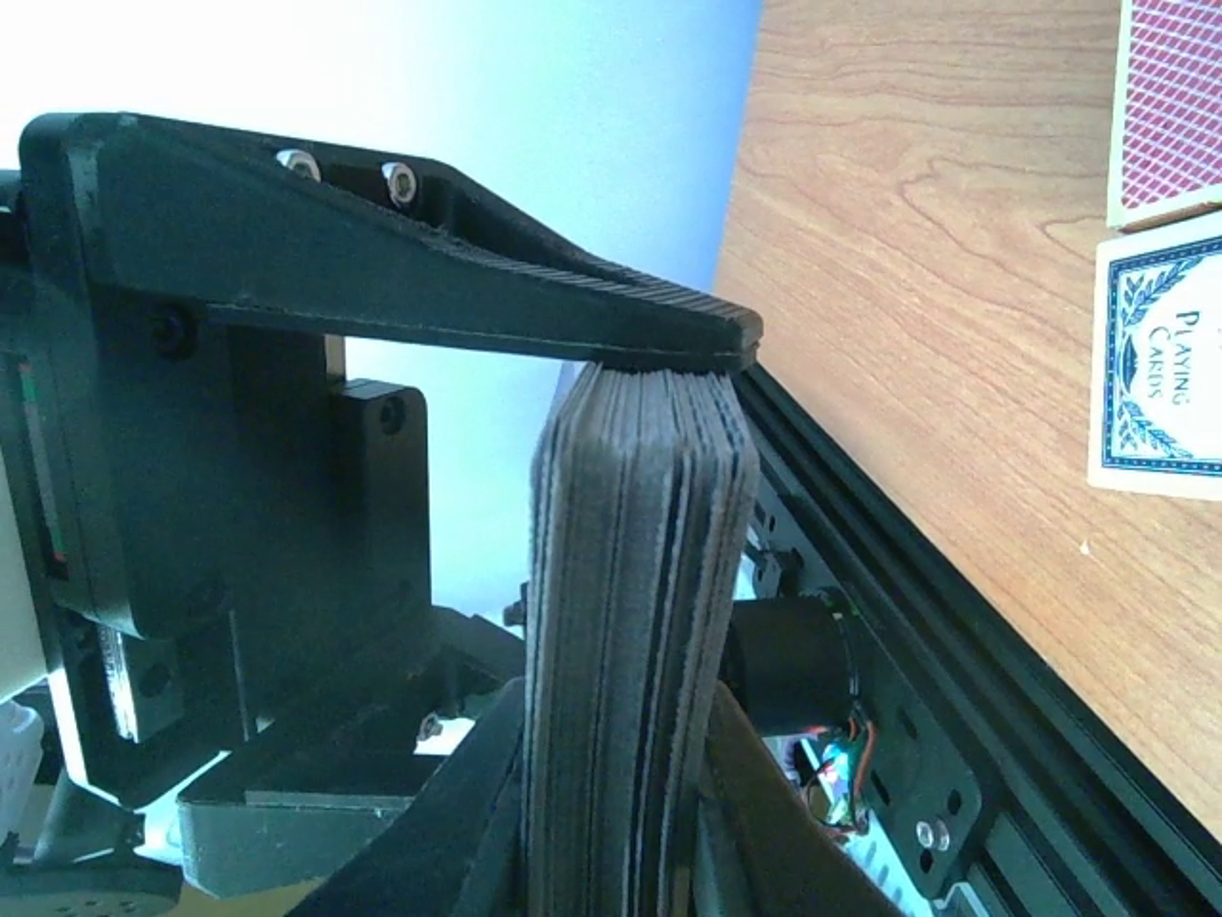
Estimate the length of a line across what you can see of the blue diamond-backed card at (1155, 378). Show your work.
Real span ≈ 6.3 cm
Edge pixels: (1155, 232), (1155, 491)
Span in pixels = 491 - 232 = 259 px
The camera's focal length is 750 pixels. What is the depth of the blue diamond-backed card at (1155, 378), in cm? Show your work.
Depth = focal length * real span / span in pixels = 750 * 6.3 / 259 = 18.2 cm
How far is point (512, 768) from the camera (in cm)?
7.0
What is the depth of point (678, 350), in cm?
8.3
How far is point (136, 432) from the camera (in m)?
0.098
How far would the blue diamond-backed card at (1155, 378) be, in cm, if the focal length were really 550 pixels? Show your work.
Depth = focal length * real span / span in pixels = 550 * 6.3 / 259 = 13.4 cm
